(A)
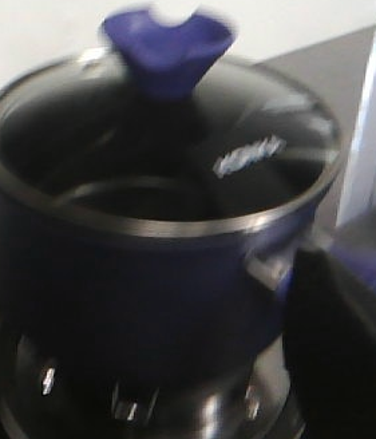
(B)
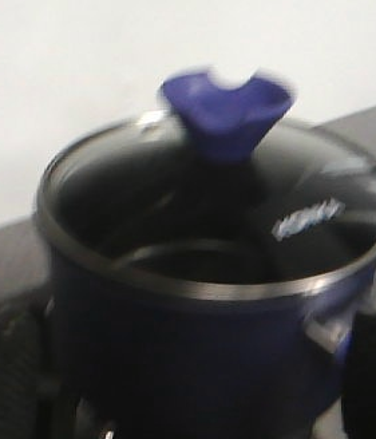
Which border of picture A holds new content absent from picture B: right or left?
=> right
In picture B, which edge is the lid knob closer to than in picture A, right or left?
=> right
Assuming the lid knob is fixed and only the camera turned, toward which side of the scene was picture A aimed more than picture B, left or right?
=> right
